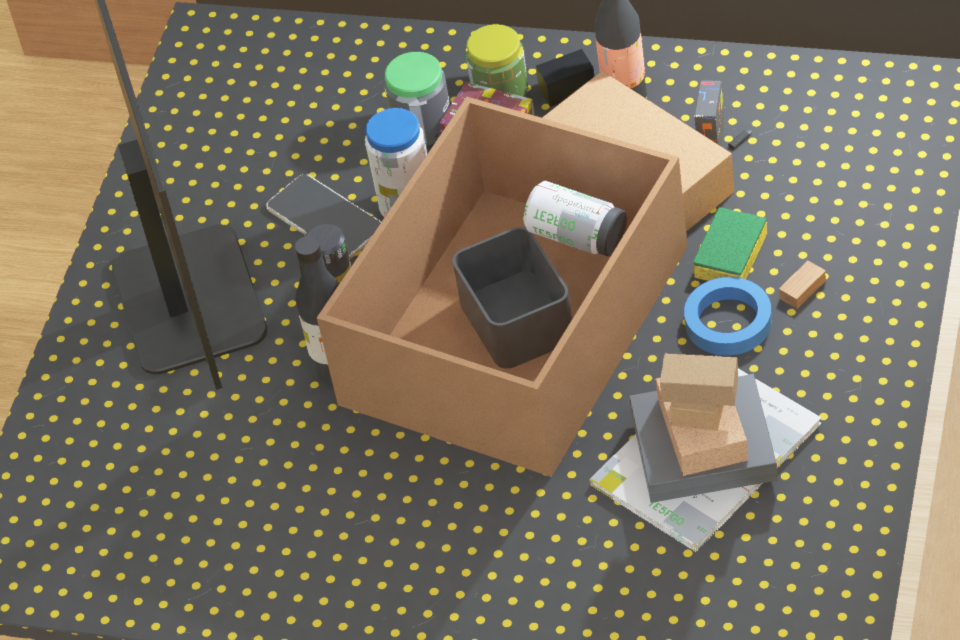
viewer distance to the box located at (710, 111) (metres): 3.8
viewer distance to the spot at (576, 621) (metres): 3.4
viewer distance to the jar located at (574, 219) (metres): 3.7
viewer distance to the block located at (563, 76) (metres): 4.0
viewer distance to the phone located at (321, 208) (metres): 3.9
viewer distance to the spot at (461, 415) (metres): 3.6
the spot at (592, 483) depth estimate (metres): 3.6
